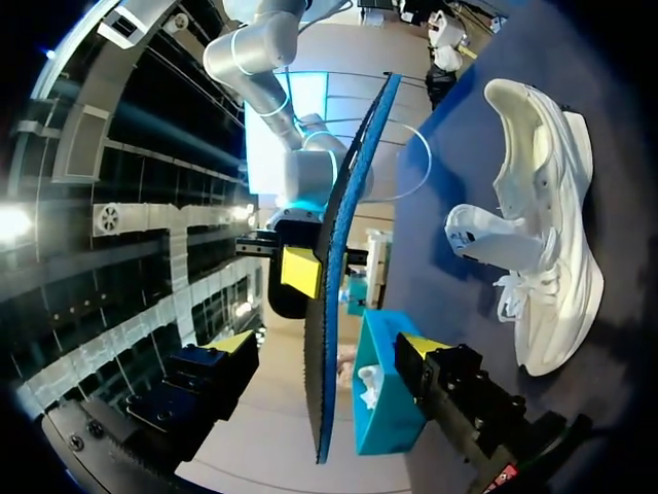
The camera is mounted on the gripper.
The distance from the camera to the surface at (188, 285) is 4.3 metres.
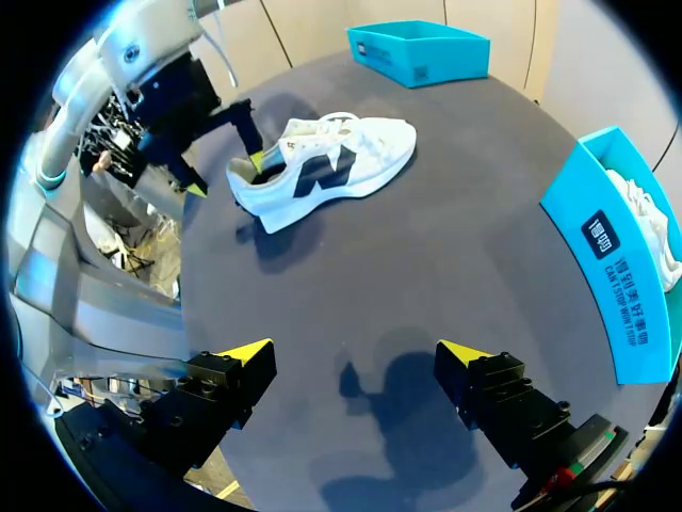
The distance from the camera to the surface at (492, 165) is 0.3 metres.
